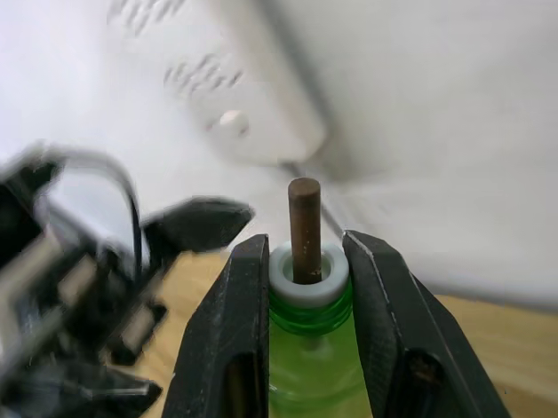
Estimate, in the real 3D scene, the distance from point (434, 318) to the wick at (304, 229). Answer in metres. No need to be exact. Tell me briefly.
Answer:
Roughly 0.03 metres in a straight line.
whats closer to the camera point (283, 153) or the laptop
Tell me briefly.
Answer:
This photo doesn't show any laptop.
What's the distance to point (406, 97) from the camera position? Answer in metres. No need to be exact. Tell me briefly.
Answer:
0.18 metres from the camera.
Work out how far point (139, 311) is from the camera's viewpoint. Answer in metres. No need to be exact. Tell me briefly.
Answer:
Point (139, 311) sits about 0.16 metres away.
